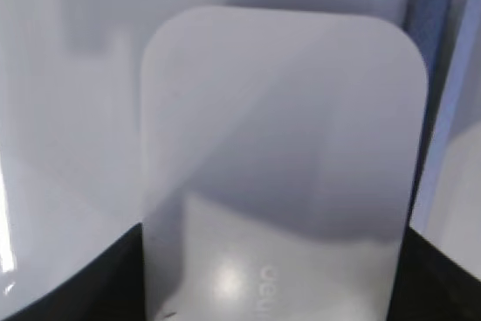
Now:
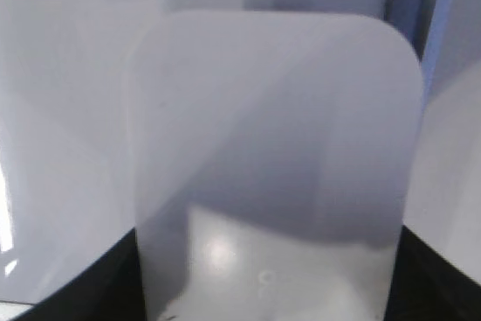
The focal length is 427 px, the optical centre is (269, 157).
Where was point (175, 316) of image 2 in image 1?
moved
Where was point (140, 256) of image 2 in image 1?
on the gripper
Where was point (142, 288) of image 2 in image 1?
on the gripper
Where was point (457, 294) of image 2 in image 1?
on the gripper
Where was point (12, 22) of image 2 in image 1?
[3, 62]
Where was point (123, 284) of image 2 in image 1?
on the gripper
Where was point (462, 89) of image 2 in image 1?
out of view
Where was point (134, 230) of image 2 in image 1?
on the gripper
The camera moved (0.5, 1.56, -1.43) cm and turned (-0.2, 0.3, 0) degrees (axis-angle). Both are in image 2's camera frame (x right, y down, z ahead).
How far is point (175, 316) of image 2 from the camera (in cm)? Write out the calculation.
In image 1: it moved, so can't triangulate
Estimated depth ~ 11.2 cm
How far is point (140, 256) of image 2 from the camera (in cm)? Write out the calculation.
In image 1: it moves with the camera, so can't triangulate
Estimated depth ~ 10.1 cm
